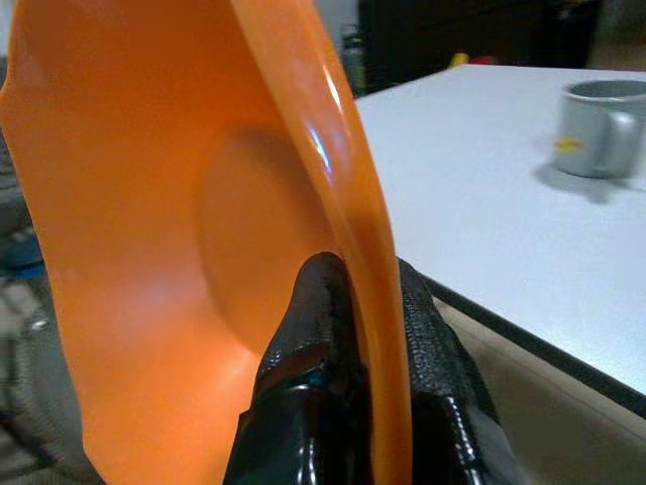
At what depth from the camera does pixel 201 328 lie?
17.4 cm

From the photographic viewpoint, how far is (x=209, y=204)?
0.161 meters

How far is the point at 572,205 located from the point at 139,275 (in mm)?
388

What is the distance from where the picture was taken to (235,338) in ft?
0.562

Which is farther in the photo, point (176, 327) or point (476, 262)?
point (476, 262)

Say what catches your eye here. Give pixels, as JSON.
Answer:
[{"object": "bowl", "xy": [151, 201]}]

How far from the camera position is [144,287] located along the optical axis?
0.176 m

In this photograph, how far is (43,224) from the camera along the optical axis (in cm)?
17.0

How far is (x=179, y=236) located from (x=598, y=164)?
1.397 feet

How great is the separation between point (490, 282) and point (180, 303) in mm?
243

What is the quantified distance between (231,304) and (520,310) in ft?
0.716

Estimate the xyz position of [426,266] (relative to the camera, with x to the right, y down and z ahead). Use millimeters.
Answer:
(89, 24, 353)

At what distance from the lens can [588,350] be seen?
0.255 meters

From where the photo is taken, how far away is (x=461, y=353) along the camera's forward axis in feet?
0.214

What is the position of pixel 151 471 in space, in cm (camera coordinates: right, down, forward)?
(-6.6, 9.0, 15.7)

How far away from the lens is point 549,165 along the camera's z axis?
46.4 cm

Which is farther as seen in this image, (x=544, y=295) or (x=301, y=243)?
(x=544, y=295)
